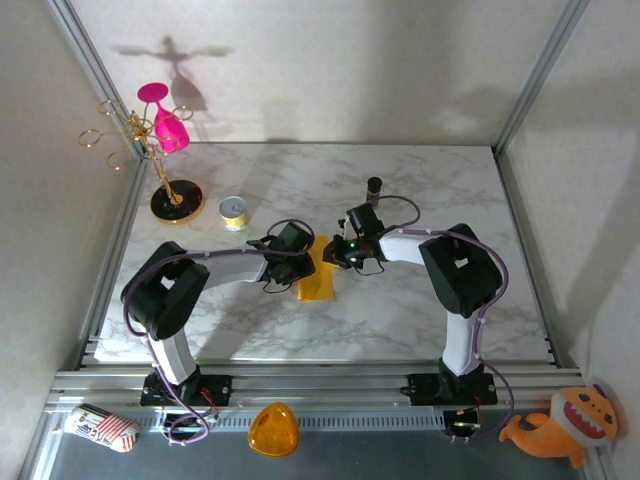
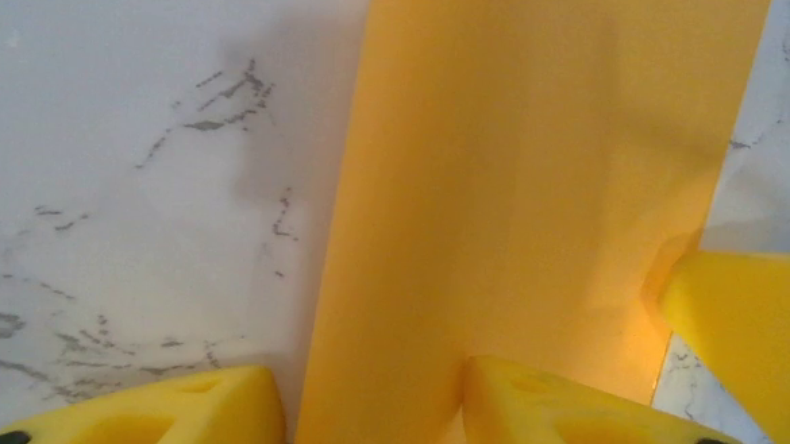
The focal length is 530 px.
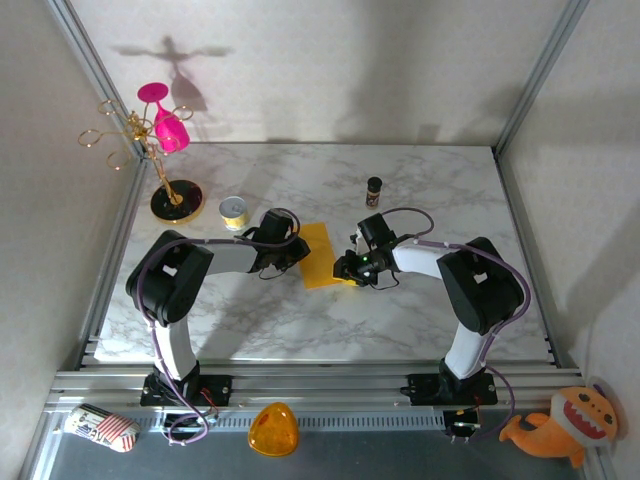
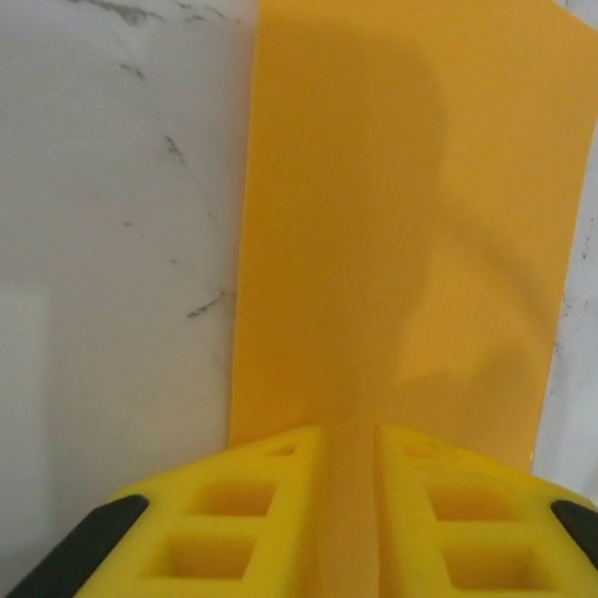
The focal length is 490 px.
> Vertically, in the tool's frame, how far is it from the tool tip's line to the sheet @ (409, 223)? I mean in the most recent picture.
Around 39 millimetres up, I think.
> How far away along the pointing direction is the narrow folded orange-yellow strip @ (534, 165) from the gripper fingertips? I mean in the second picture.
19 millimetres from the fingertips.
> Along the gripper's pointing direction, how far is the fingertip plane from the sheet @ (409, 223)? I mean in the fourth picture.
Close to 19 millimetres.
